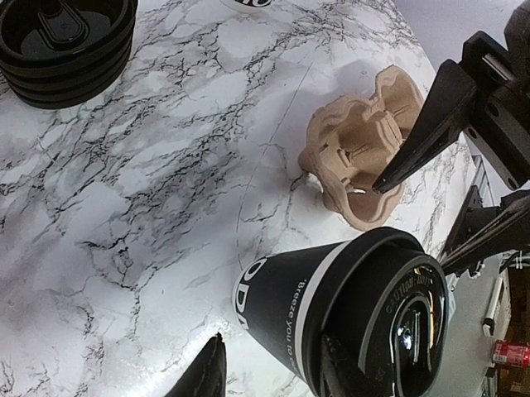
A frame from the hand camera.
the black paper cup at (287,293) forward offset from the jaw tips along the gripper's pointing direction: 0.026 m.
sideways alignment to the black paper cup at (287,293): Right 0.006 m.
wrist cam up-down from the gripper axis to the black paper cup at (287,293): Up 0.005 m.
